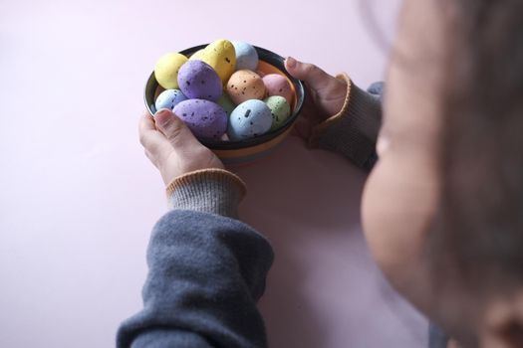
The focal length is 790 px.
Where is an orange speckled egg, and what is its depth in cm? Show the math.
Location: (245, 87)
Endpoints: (227, 87), (264, 86)
Size in pixels = sqrt((264 - 227)^2 + (87 - 86)^2) = 37 px
Real size ≈ 3.0 cm
Distance from the camera = focal length * real size / size in pixels = 790 * 3.0 / 37 = 64.1 cm
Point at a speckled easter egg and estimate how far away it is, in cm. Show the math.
Location: (203, 117)
Endpoints: (177, 104), (226, 129)
Size in pixels = sqrt((226 - 177)^2 + (129 - 104)^2) = 55 px
Real size ≈ 4.3 cm
Distance from the camera = focal length * real size / size in pixels = 790 * 4.3 / 55 = 61.8 cm
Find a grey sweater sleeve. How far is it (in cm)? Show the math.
Location: (354, 125)
Endpoints: (343, 155), (374, 84)
Size in pixels = sqrt((374 - 343)^2 + (155 - 84)^2) = 77 px
Real size ≈ 6.6 cm
Distance from the camera = focal length * real size / size in pixels = 790 * 6.6 / 77 = 67.7 cm
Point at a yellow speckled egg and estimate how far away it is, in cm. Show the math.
Location: (220, 58)
Endpoints: (213, 42), (228, 79)
Size in pixels = sqrt((228 - 213)^2 + (79 - 42)^2) = 40 px
Real size ≈ 3.3 cm
Distance from the camera = focal length * real size / size in pixels = 790 * 3.3 / 40 = 65.2 cm
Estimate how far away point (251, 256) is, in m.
0.57
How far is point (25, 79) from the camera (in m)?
0.71
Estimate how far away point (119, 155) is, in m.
0.66
